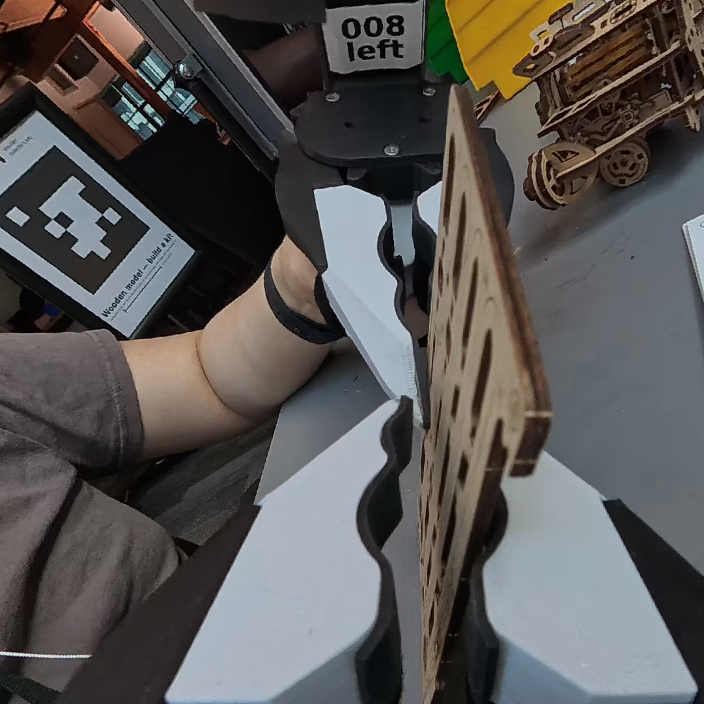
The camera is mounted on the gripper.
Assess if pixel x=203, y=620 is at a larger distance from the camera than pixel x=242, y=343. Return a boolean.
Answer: False
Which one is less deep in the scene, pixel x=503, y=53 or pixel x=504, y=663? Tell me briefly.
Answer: Pixel x=504, y=663, it seems.
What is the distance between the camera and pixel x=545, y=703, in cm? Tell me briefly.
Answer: Depth: 6 cm.
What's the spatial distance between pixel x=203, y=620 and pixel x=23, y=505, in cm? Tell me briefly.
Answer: I'd say 36 cm.
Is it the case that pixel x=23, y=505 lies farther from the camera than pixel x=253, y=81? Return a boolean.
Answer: False
